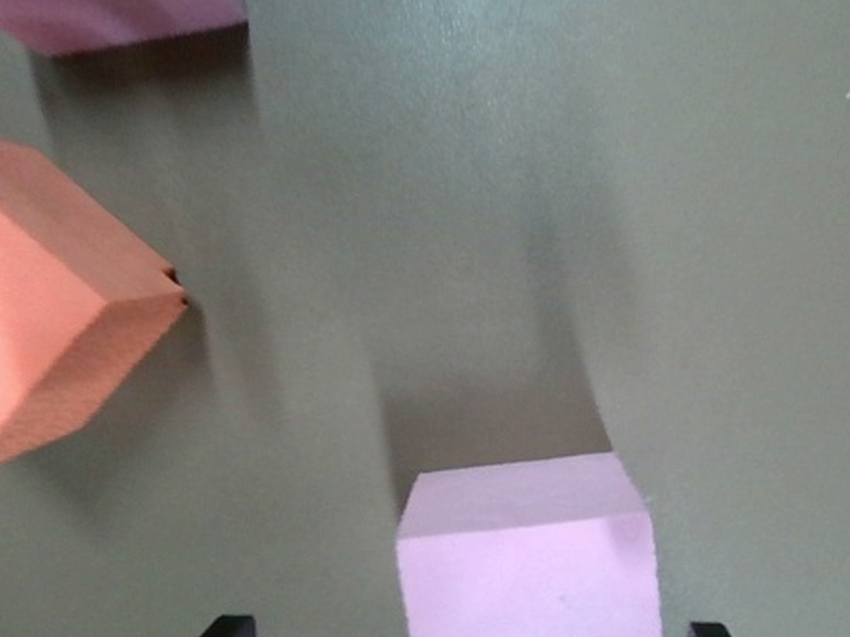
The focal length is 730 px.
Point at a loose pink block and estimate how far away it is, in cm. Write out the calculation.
Pixel: (532, 602)
Edges: (407, 618), (658, 589)
Apparent span = √((658 - 407)² + (618 - 589)²) = 253 px
Real span ≈ 6.2 cm
Depth = focal length × real span / apparent span = 730 × 6.2 / 253 = 17.9 cm
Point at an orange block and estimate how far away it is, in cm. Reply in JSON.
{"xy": [14, 319], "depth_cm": 16.3}
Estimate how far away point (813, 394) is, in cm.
23.7
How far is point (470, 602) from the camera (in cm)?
17.9
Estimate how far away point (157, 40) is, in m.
0.211
